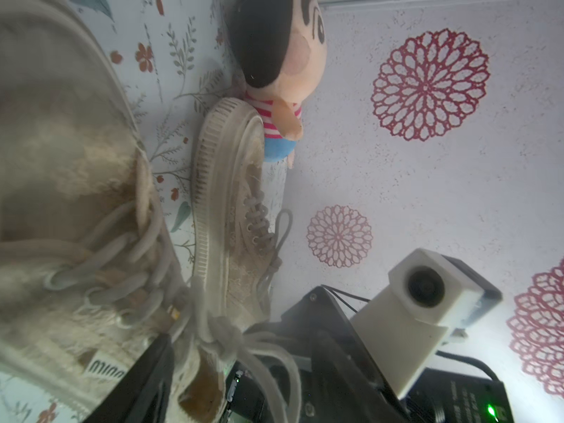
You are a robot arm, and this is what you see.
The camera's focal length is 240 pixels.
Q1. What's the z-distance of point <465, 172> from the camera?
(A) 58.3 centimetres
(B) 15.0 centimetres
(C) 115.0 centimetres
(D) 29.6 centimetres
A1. A

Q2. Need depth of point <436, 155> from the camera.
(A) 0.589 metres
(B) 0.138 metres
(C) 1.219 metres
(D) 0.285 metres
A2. A

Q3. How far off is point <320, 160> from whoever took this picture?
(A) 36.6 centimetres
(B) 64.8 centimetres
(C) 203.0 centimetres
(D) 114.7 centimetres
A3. B

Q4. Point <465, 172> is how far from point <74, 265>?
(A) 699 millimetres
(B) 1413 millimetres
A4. A

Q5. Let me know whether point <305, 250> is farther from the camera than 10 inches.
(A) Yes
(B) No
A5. A

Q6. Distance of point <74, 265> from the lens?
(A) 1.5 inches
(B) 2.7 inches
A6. B

